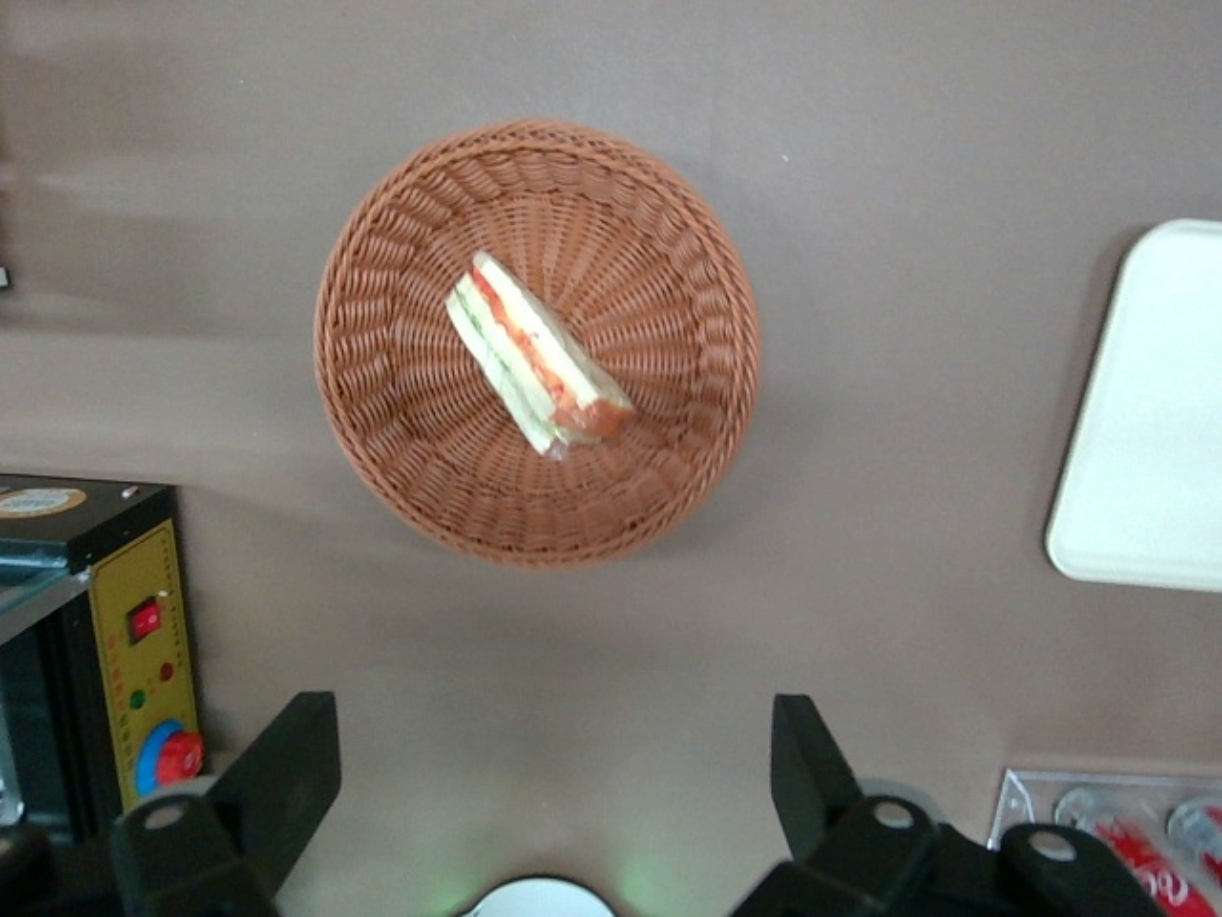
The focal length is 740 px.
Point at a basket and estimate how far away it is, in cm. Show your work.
Position in the image: (382, 449)
Edges: (467, 135), (608, 557)
Span in the image = sqrt((608 - 467)**2 + (557 - 135)**2) = 445 px
Physical span ~ 28.9 cm
Distance = focal length * physical span / span in the image = 740 * 28.9 / 445 = 48.1 cm
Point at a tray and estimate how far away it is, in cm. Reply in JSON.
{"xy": [1156, 421], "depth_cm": 54.3}
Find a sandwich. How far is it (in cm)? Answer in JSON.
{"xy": [535, 354], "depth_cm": 44.1}
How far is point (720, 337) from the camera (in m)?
0.496
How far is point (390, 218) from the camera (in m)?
0.470
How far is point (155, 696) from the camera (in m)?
0.558
